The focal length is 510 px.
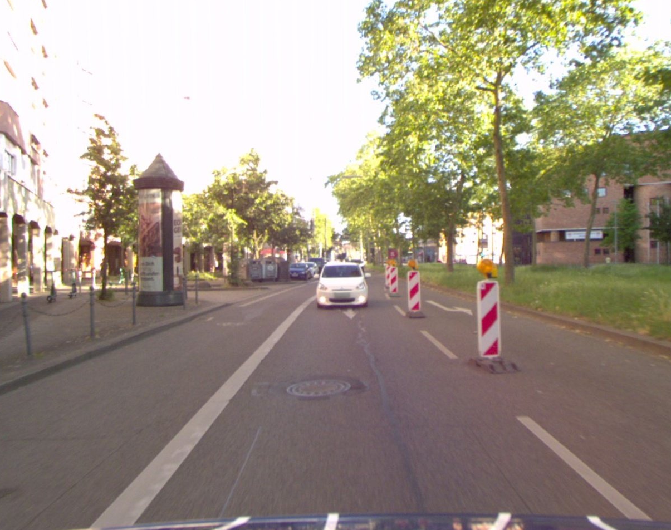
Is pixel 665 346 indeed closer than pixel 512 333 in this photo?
Yes

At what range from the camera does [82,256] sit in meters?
47.5

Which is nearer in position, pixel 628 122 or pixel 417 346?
pixel 417 346

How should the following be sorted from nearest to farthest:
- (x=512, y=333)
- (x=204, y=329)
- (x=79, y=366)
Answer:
(x=79, y=366) < (x=512, y=333) < (x=204, y=329)

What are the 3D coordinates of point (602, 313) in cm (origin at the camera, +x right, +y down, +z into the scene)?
(595, 108, 1132)

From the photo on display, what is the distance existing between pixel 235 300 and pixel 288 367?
1438cm

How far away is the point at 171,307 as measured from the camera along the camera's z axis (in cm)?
1706

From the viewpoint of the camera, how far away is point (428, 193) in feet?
96.6

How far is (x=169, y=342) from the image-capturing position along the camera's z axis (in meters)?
11.3

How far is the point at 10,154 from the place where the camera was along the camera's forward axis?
1988cm

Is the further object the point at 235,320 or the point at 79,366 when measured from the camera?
the point at 235,320

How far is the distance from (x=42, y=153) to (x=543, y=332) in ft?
82.4

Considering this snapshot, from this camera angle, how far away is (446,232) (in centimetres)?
3103

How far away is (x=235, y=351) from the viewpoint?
9.74 m

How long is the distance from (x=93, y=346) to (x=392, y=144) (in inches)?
758

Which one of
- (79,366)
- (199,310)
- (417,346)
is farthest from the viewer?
(199,310)

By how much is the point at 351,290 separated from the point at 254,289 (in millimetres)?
12634

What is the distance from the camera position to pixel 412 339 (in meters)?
10.4

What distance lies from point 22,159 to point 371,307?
16.5 metres

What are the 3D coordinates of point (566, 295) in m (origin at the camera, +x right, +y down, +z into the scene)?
(6.74, 0.90, 14.86)

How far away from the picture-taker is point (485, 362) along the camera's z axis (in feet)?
22.9

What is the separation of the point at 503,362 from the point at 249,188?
21.5 m

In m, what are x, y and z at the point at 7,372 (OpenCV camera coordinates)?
(-5.00, 1.63, 7.72)
